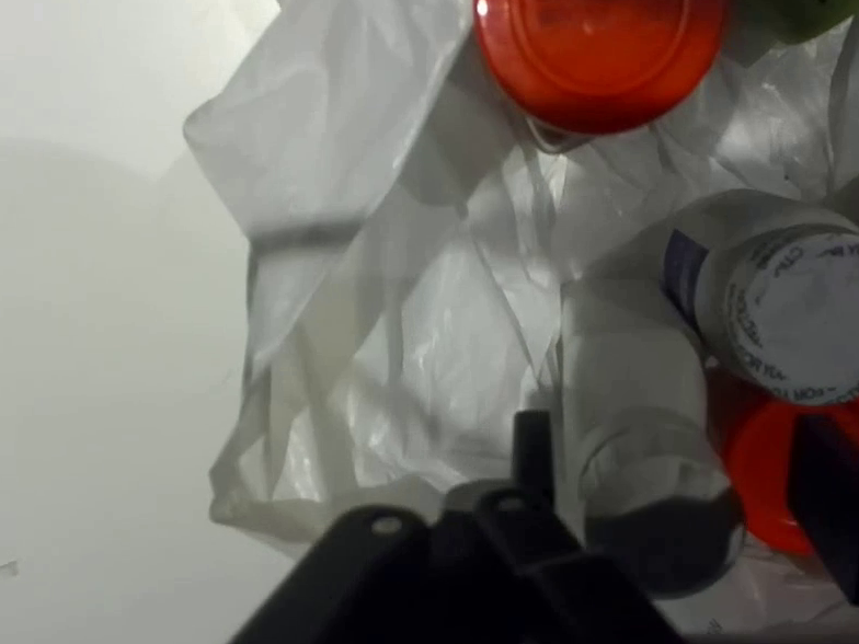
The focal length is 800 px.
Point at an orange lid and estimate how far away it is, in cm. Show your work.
Position in the image: (599, 20)
Endpoints: (480, 42), (719, 42)
Span in the image = 719 - 480 = 239 px
Actual span ≈ 4.1 cm
Distance from the camera = focal length · actual span / span in the image = 800 · 4.1 / 239 = 13.7 cm
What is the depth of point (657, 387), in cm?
17.8
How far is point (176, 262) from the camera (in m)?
0.260
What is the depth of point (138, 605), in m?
0.300
